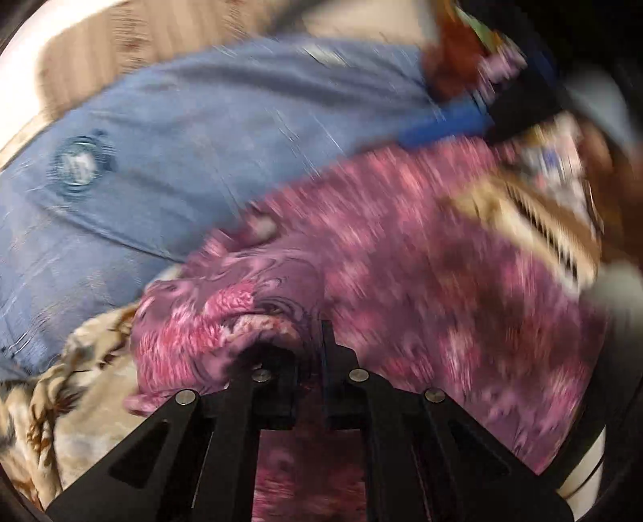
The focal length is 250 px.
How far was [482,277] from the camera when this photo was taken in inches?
7.57

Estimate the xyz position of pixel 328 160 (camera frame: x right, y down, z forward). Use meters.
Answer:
(0.014, -0.185, 0.429)

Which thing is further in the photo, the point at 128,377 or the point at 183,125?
the point at 183,125

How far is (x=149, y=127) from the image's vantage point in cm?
28.2

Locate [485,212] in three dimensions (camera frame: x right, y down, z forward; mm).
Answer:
(223, -65, 277)

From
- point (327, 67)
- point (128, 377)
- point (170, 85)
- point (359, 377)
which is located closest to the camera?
point (359, 377)

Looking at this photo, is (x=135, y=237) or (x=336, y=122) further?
(x=336, y=122)

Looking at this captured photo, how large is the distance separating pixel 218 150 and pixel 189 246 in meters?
0.16

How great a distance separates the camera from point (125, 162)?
0.27 metres

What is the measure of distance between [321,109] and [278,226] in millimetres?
268

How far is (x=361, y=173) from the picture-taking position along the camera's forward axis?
41.7 centimetres

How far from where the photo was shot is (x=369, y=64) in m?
0.47

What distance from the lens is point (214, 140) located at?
34.0 cm

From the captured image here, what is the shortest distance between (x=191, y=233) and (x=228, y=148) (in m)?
0.15

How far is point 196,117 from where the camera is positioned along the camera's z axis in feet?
1.05

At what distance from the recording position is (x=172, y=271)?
31.0 centimetres

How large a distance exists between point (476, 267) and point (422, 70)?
728 mm

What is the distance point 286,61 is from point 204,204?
0.34 meters

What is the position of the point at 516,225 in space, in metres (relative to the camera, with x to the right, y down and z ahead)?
(0.248, -0.045, 0.240)

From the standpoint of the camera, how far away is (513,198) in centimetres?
28.2

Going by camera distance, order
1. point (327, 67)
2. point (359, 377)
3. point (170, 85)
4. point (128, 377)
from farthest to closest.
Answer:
point (327, 67) → point (170, 85) → point (128, 377) → point (359, 377)

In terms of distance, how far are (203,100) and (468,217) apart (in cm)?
44.6

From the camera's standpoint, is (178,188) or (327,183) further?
(327,183)
